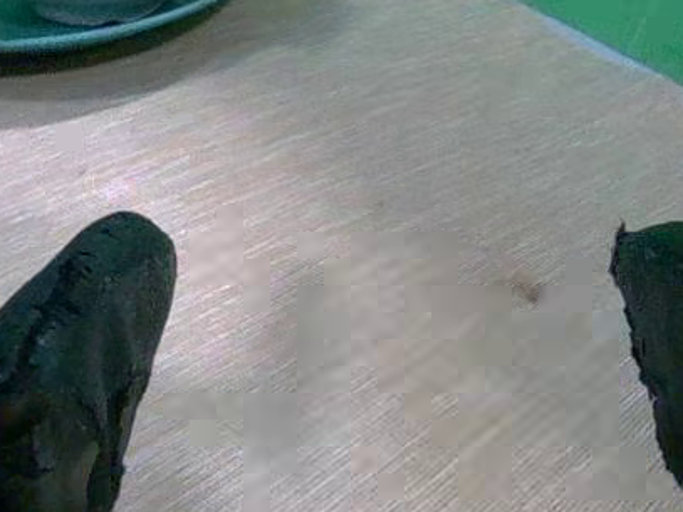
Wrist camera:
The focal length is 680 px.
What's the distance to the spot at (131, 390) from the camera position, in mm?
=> The camera is 85 millimetres from the spot at (131, 390).
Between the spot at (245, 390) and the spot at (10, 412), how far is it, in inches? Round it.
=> They're about 6 inches apart.
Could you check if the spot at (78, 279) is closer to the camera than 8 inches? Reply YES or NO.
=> YES
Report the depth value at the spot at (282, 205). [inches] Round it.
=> Around 10 inches.
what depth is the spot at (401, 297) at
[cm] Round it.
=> 23 centimetres.
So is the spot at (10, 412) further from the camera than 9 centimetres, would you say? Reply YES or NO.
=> NO
